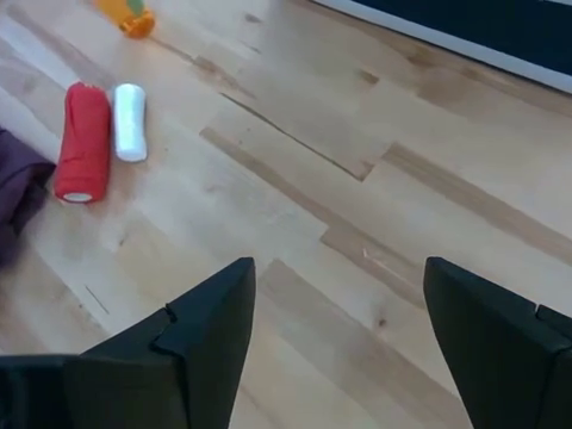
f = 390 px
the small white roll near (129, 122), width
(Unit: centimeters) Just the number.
2.5

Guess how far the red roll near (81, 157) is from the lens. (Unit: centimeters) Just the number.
33.6

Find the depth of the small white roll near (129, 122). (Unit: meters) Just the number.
0.349

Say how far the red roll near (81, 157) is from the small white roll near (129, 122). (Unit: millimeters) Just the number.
51

